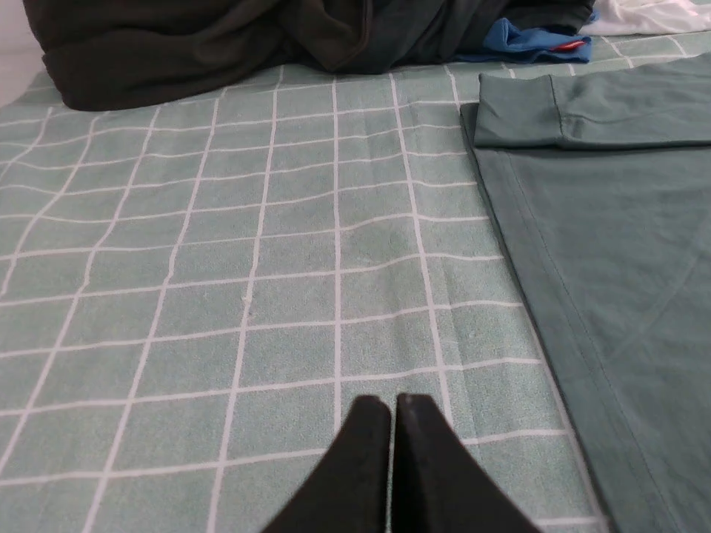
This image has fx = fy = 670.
Operator: How far does the camera sit from the surface at (29, 345)? Roughly is fine. Use a full sentence.
Robot: Seen from the camera, the surface at (29, 345) lies at a depth of 35 centimeters.
Operator: Say whether the surface at (352, 354) sits closer to the lens than the surface at (173, 179) does.
Robot: Yes
Operator: How far into the scene is the surface at (372, 135), counting from the camera? Roughly is fine. Use a full sentence.
Robot: The distance between the lens and the surface at (372, 135) is 49 centimeters.
Operator: What's the distance to the surface at (100, 67) from the camera position? Roughly is fine. Use a full sentence.
Robot: The surface at (100, 67) sits 57 centimeters from the camera.
Operator: Quick one: the surface at (261, 317) or the surface at (114, 180), which is farther out from the camera? Use a full sentence.
Robot: Of the surface at (114, 180) and the surface at (261, 317), the one with the larger depth is the surface at (114, 180).
